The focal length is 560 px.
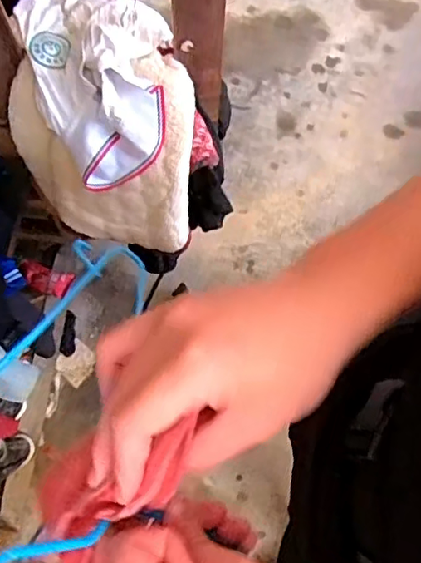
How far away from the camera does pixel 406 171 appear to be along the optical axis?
153.0 centimetres

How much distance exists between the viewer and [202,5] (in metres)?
0.75

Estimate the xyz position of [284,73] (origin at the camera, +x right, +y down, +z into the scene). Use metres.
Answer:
(0.217, -0.611, 1.646)

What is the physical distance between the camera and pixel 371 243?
0.31 meters

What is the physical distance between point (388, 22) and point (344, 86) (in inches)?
10.60

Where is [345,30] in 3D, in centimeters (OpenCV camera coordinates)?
(40.9, -75.9, 169.0)

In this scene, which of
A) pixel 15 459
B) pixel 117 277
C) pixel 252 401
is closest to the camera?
pixel 252 401

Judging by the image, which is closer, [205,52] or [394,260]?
[394,260]

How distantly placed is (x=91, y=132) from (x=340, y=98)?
41.56 inches

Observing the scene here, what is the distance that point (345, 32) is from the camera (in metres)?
1.69

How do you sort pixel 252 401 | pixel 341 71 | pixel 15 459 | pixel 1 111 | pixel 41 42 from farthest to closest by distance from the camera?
1. pixel 341 71
2. pixel 15 459
3. pixel 1 111
4. pixel 41 42
5. pixel 252 401

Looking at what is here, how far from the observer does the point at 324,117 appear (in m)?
1.61

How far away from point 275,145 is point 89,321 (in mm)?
707

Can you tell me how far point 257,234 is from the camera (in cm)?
152.0

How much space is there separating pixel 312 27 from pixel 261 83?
9.59 inches

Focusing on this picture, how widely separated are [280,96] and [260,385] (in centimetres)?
149.0

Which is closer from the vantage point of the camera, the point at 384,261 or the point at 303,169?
the point at 384,261

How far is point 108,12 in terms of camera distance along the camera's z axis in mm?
788

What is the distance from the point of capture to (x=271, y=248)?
4.957ft

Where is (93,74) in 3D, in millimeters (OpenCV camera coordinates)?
(-156, -275, 745)

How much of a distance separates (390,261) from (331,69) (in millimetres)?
1514

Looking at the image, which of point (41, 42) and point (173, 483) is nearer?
point (173, 483)

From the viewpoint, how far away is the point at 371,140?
5.165 ft
